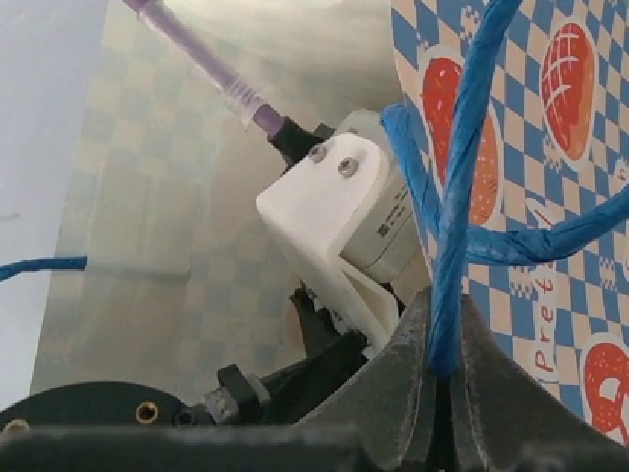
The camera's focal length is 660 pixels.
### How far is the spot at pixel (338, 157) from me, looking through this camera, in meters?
0.209

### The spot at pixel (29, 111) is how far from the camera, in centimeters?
72.0

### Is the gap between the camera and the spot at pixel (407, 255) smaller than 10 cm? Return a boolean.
False

